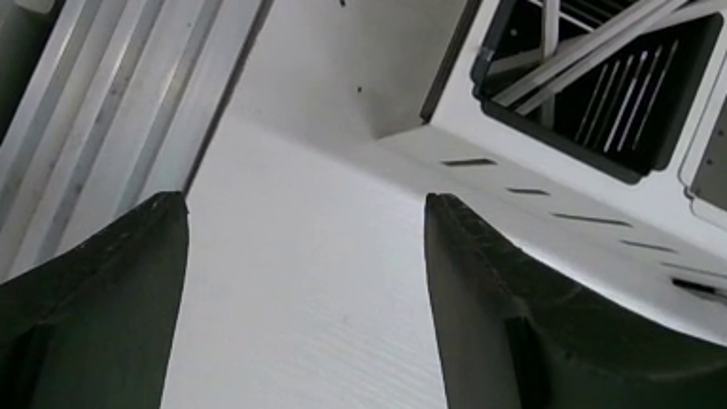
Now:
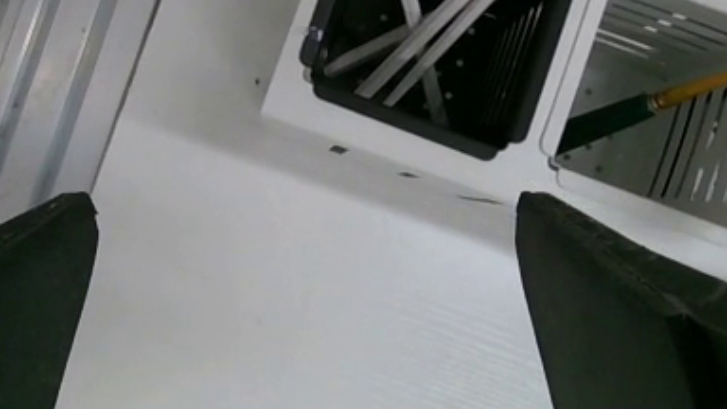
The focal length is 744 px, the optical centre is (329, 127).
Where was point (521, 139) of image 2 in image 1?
[663, 167]
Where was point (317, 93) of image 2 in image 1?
[483, 109]
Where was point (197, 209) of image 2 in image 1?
[294, 208]
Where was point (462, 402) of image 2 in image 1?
out of view
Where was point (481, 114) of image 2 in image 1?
[595, 140]
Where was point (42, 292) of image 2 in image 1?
on the gripper
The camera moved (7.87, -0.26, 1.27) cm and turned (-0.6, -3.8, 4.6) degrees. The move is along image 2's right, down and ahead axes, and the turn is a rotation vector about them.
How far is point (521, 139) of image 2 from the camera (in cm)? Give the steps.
Same point in image 1: (663, 167)
Lens distortion: small
Without the rotation = (663, 167) rotated by (0.6, 3.8, -4.6) degrees = (726, 131)
Disparity in x = 726 - 521 = 205 px
Pixels from centre = 726 - 329 = 397 px
Depth = (focal length · move right - pixels from centre · move ahead) / disparity = (744 · 7.87 - 397 · 1.27) / 205 = (5855.28 - 504.19) / 205 = 5351.09 / 205 = 26.1 cm
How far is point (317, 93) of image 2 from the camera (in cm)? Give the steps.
Same point in image 1: (483, 109)
Lens distortion: small
Without the rotation = (483, 109) rotated by (0.6, 3.8, -4.6) degrees = (533, 86)
Disparity in x = 533 - 317 = 216 px
Pixels from centre = 533 - 329 = 204 px
Depth = (focal length · move right - pixels from centre · move ahead) / disparity = (744 · 7.87 - 204 · 1.27) / 216 = (5855.28 - 259.08) / 216 = 5596.2 / 216 = 25.9 cm
